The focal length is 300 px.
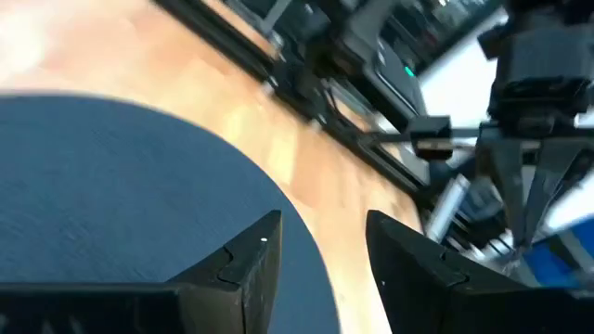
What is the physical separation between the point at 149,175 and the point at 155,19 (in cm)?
26.9

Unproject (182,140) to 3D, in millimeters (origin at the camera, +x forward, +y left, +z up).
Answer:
(324, 127, 33)

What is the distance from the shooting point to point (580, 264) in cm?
303.8

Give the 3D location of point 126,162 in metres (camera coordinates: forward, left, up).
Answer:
(0.267, 0.155, 0.007)

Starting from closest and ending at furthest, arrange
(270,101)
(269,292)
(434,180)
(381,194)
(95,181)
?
(269,292) < (95,181) < (270,101) < (381,194) < (434,180)

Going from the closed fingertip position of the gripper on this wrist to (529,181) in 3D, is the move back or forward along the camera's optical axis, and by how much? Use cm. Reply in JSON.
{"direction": "forward", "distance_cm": 11.0}

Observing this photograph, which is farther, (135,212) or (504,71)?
(135,212)

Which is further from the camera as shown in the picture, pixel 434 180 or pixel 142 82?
pixel 434 180

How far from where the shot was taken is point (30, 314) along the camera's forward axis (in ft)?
0.119

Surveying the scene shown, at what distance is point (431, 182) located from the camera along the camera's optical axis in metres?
0.665

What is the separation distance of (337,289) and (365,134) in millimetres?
326

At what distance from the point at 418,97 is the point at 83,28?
2.812 ft

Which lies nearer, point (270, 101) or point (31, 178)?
point (31, 178)

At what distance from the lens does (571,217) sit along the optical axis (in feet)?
9.669

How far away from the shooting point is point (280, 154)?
43.4 cm

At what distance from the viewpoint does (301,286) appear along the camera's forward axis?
1.048ft

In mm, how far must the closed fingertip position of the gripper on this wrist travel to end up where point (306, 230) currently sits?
272

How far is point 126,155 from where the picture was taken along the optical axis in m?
0.271

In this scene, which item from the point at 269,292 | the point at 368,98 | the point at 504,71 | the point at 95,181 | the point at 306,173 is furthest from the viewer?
the point at 368,98

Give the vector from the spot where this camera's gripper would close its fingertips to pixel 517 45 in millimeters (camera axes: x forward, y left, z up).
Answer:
(92, -138, 104)

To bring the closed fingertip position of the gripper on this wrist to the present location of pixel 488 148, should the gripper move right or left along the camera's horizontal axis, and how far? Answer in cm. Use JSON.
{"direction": "right", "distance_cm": 13.9}

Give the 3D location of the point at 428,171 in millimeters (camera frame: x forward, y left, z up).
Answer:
(702, -301, -1)

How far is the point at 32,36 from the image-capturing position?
278mm

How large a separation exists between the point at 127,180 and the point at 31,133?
7.5 cm

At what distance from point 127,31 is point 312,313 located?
0.396m

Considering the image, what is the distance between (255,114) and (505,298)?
1.413 feet

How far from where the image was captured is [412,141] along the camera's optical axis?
277mm
